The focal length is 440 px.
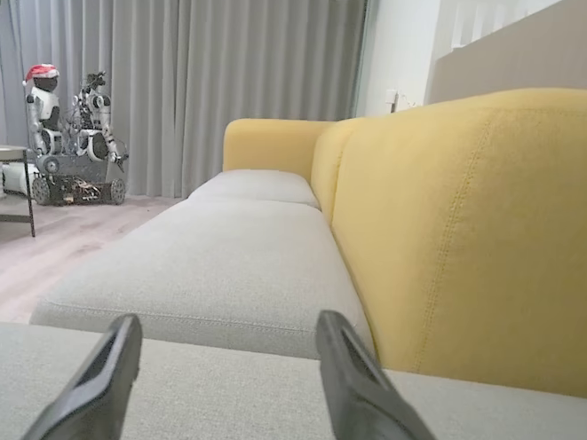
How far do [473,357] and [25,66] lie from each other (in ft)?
13.951

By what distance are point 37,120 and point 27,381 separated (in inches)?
143.86

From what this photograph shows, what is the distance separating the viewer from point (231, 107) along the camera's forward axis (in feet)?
12.325

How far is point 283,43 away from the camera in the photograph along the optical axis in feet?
12.117

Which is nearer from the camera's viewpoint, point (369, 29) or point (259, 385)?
point (259, 385)

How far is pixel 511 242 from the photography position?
1.823ft

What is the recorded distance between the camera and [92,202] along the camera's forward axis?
323.4 centimetres

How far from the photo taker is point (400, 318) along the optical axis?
0.645 meters

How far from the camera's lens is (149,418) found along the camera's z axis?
1.036 feet

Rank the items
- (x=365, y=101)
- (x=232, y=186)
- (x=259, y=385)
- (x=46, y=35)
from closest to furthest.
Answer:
1. (x=259, y=385)
2. (x=232, y=186)
3. (x=365, y=101)
4. (x=46, y=35)

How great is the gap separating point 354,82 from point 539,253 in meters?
3.382

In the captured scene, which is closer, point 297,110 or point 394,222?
point 394,222

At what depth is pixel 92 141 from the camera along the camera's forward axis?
129.83 inches

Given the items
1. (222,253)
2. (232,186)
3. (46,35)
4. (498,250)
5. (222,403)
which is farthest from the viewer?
(46,35)

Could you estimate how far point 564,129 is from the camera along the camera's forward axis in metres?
0.551

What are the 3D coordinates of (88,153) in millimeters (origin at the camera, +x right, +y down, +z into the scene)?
(-1574, -528, 3294)

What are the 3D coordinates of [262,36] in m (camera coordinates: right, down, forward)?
(-0.260, -1.415, 3.679)

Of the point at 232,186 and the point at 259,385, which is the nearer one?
the point at 259,385

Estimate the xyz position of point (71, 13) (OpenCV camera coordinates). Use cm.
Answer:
(-181.4, -169.5, 361.9)

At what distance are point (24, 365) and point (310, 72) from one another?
361.4 cm

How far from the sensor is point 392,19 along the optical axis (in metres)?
2.653

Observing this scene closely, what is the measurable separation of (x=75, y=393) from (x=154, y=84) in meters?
3.969

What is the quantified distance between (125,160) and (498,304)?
3.293m
